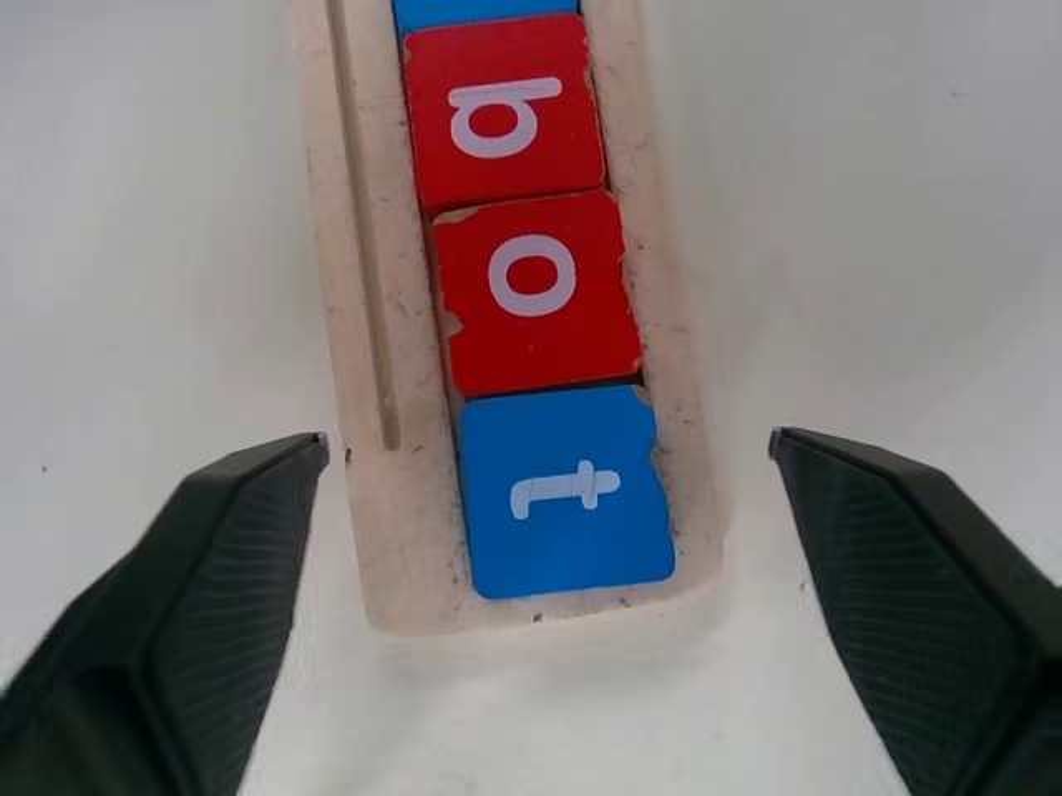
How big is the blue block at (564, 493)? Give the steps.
Real size ≈ 3.2 cm
Opposite edges: (553, 391), (576, 589)
Apparent size = √((576 - 553)² + (589 - 391)²) = 199 px
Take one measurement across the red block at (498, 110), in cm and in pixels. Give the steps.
Real size ≈ 3.1 cm
Opposite edges: (412, 124), (592, 97)
Apparent size = √((592 - 412)² + (124 - 97)²) = 182 px
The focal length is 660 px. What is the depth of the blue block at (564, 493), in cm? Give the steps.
Distance from the camera = focal length × real size / apparent size = 660 × 3.2 / 199 = 10.6 cm
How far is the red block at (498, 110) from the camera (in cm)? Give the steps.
Distance from the camera = focal length × real size / apparent size = 660 × 3.1 / 182 = 11.2 cm
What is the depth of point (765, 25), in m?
0.126
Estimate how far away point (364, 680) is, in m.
0.115
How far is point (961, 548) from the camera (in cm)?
6.4
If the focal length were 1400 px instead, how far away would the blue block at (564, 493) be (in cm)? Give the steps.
Distance from the camera = focal length × real size / apparent size = 1400 × 3.2 / 199 = 22.5 cm
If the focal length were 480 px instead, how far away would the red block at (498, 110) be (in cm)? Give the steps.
Distance from the camera = focal length × real size / apparent size = 480 × 3.1 / 182 = 8.2 cm
